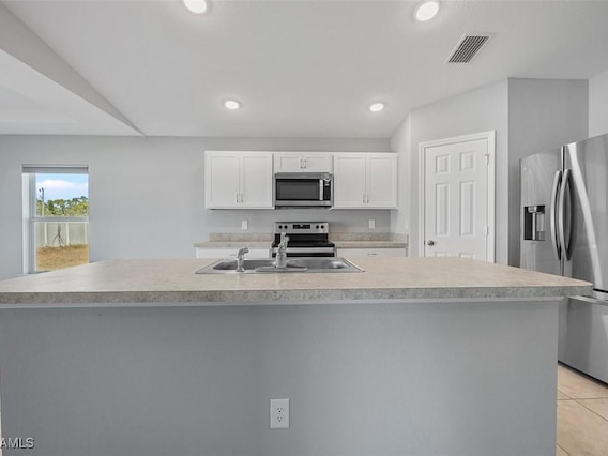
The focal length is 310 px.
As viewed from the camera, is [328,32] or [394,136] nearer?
[328,32]

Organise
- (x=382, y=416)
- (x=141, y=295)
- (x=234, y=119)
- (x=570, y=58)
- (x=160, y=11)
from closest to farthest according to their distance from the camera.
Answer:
(x=141, y=295) → (x=382, y=416) → (x=160, y=11) → (x=570, y=58) → (x=234, y=119)

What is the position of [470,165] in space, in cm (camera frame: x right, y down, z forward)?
(170, -64, 316)

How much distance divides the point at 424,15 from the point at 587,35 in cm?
138

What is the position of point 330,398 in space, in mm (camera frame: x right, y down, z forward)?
(111, 721, 1306)

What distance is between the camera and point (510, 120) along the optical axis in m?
2.93

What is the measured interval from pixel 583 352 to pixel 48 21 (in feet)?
15.1

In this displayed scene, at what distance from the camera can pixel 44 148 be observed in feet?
13.8

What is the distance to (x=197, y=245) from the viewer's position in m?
3.72

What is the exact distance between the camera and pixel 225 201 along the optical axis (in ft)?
12.9

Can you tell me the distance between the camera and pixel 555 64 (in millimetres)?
2760

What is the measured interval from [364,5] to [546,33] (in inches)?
58.7

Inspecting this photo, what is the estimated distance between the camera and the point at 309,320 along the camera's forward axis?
4.29 ft

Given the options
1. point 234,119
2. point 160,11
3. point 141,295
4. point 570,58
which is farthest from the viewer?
point 234,119

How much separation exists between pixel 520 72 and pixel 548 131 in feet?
2.07

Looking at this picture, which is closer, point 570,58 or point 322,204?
point 570,58

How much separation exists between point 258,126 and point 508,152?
280 centimetres

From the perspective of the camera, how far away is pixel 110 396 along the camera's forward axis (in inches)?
49.4

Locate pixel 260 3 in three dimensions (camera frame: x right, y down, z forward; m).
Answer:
(-0.29, -1.52, 2.10)

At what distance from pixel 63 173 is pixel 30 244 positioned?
3.61 feet

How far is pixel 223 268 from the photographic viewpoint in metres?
1.72

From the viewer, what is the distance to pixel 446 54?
2591 mm

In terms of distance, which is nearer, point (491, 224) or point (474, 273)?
point (474, 273)
